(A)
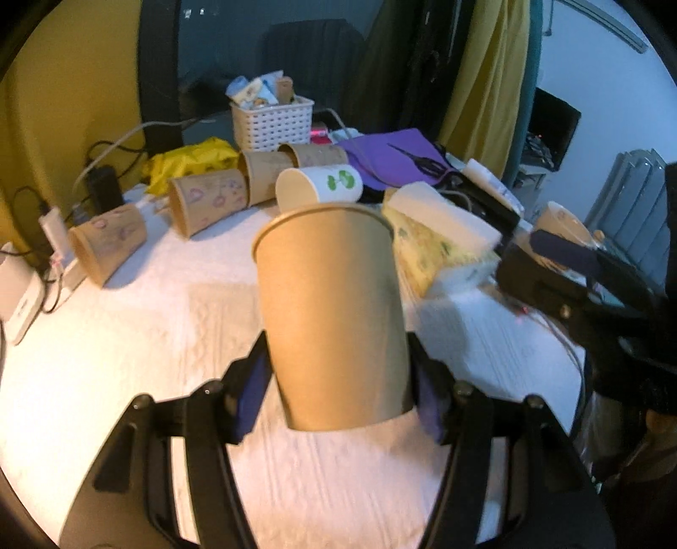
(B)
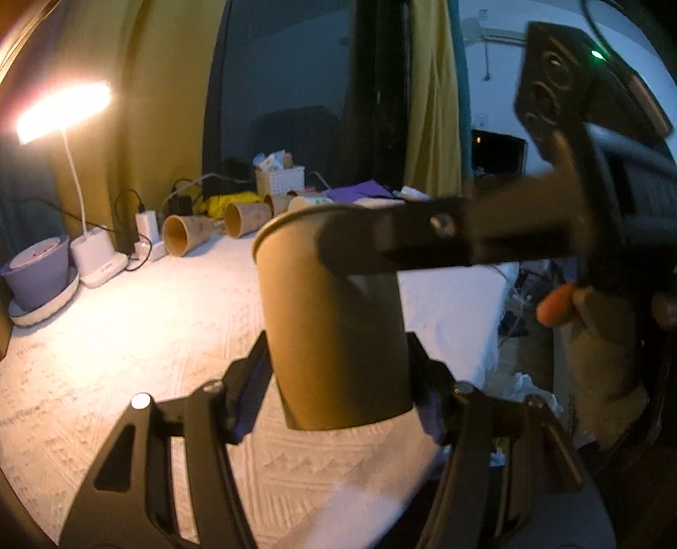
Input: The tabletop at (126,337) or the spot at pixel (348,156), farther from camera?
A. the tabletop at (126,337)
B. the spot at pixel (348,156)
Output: B. the spot at pixel (348,156)
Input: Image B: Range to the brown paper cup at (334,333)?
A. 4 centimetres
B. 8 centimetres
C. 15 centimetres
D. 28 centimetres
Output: B. 8 centimetres
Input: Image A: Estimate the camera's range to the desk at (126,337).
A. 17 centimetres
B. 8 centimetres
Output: A. 17 centimetres
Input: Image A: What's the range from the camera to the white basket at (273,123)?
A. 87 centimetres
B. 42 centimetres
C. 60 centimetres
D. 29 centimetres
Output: D. 29 centimetres
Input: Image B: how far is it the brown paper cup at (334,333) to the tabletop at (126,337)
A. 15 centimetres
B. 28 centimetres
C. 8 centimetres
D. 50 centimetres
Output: B. 28 centimetres
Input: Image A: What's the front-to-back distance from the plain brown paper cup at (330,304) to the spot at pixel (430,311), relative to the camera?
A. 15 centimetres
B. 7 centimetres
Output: A. 15 centimetres
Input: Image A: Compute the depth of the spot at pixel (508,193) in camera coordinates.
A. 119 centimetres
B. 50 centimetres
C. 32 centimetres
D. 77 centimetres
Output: C. 32 centimetres
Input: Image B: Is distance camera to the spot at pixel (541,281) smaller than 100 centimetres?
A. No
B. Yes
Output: A. No
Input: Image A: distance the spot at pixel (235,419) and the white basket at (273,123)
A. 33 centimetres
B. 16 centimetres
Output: A. 33 centimetres
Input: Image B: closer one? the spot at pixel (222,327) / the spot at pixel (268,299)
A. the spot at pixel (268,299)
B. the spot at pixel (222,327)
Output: A. the spot at pixel (268,299)
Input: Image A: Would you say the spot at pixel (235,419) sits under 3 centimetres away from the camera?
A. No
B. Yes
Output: A. No
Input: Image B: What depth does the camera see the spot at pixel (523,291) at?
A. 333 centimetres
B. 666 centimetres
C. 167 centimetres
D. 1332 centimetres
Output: C. 167 centimetres
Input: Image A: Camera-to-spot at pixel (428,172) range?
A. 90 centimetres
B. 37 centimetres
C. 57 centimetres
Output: B. 37 centimetres
